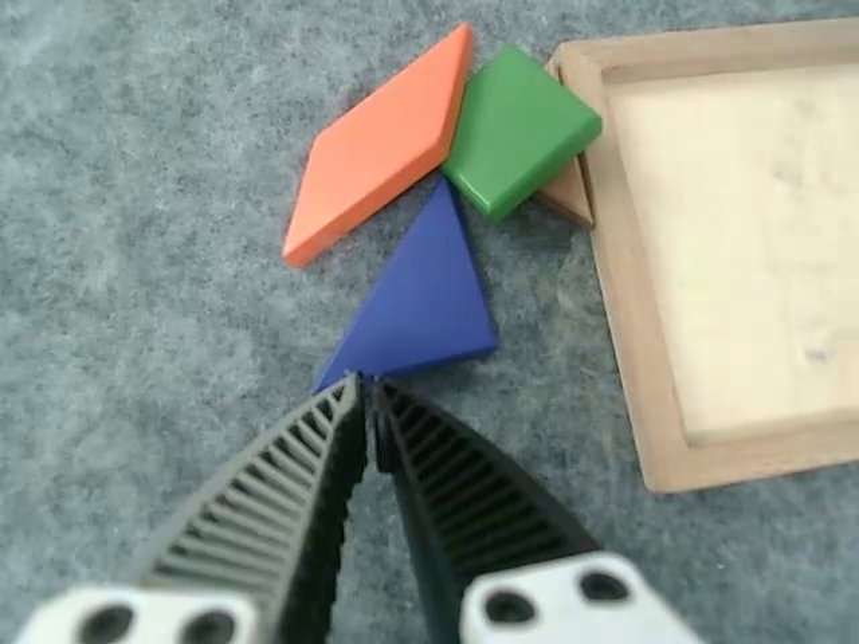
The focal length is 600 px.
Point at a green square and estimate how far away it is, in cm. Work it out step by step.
Location: (520, 128)
Edge pixels: (455, 185), (558, 82)
Apparent size = √((558 - 455)² + (185 - 82)²) = 146 px
Physical size ≈ 3.5 cm
Distance = focal length · physical size / apparent size = 600 · 3.5 / 146 = 14.4 cm
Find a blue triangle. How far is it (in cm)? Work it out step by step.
Location: (423, 294)
Edge pixels: (376, 282), (491, 351)
Apparent size = √((491 - 376)² + (351 - 282)²) = 134 px
Physical size ≈ 3.3 cm
Distance = focal length · physical size / apparent size = 600 · 3.3 / 134 = 14.8 cm
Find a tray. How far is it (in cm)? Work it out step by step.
Location: (632, 310)
Edge pixels: (701, 31), (701, 487)
Apparent size = 487 - 31 = 456 px
Physical size ≈ 12.4 cm
Distance = focal length · physical size / apparent size = 600 · 12.4 / 456 = 16.3 cm
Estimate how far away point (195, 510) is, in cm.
9.3
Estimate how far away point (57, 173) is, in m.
0.157
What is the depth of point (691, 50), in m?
0.169
